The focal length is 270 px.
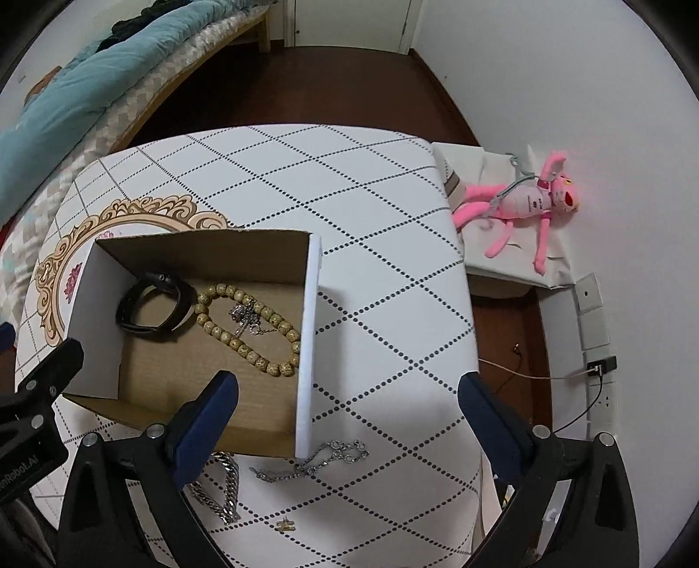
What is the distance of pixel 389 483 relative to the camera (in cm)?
16.6

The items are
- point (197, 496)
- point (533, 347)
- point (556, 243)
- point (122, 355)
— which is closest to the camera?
point (197, 496)

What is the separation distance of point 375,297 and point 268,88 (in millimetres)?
1423

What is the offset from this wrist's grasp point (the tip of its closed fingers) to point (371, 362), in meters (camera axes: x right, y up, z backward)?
(0.017, -0.013, -0.069)

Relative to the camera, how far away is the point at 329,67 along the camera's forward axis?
1.186 metres

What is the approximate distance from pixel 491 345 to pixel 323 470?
2.182ft

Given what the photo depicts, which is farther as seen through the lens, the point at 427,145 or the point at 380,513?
the point at 427,145

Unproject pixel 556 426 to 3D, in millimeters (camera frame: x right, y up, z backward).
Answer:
(580, -357, -511)

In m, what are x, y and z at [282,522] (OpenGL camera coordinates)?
(-0.049, -0.171, -0.147)

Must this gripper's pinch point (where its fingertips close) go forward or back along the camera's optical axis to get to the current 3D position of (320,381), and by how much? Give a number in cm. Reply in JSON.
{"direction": "forward", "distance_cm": 6.1}

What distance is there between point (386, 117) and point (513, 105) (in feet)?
1.892

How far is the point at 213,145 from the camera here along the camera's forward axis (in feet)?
0.871

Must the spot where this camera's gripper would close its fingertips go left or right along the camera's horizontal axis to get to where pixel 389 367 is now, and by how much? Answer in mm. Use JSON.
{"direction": "right", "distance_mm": 31}

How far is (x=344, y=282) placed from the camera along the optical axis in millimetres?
219

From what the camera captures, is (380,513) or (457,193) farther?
(457,193)

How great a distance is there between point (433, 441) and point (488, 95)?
1.183 m

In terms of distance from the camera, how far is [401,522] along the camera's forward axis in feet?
0.503

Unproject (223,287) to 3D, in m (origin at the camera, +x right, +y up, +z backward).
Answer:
(-0.097, 0.007, -0.196)

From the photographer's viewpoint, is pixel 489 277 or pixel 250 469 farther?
pixel 489 277

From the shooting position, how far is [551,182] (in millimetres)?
481

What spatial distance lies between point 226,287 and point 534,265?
0.657 meters

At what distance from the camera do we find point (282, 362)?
188 millimetres

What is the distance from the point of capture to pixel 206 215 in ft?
0.753

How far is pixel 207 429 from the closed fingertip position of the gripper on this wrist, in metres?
0.073

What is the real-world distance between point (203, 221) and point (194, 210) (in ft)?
0.069

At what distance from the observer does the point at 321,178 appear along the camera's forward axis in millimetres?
256

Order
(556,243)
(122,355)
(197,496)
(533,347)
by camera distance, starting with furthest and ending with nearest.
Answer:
1. (533,347)
2. (556,243)
3. (122,355)
4. (197,496)
